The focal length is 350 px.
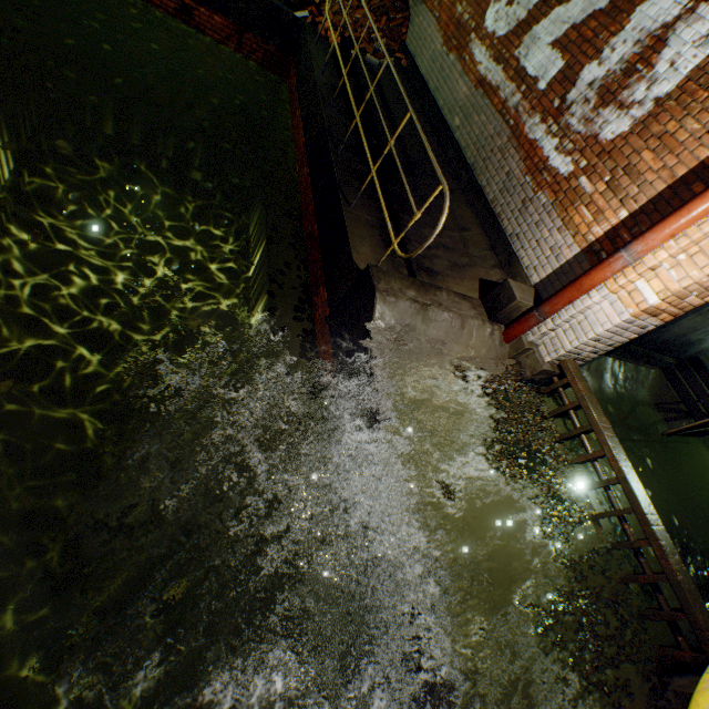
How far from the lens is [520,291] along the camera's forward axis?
4293 mm

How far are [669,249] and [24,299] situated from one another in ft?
31.3

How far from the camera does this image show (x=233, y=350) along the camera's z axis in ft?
25.8

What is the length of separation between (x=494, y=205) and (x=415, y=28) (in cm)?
589

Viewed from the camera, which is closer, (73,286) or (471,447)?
(471,447)

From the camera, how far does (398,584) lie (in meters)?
2.99

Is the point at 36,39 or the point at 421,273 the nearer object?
the point at 421,273

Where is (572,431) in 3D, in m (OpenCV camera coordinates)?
(2.60, 0.92, 4.24)

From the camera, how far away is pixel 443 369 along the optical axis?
396 cm

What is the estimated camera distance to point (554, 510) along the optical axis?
4008 millimetres

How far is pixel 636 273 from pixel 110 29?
10.5 meters

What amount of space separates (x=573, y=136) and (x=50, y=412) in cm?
892

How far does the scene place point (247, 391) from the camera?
23.9 ft

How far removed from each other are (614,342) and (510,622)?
325cm

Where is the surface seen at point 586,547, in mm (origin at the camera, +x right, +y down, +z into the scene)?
(2580, 2149, 3941)

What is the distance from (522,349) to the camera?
4.43 metres

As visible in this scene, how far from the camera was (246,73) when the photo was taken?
7.68 meters

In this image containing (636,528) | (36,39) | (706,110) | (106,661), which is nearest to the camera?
(706,110)

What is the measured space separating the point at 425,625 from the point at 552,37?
7.29m

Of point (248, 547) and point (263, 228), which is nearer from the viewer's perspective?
point (248, 547)

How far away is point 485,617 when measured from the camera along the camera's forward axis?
304 centimetres

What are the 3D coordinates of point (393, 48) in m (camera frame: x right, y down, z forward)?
(0.94, -7.31, 8.46)

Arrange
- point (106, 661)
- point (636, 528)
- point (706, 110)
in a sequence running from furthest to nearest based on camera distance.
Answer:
point (106, 661) → point (636, 528) → point (706, 110)
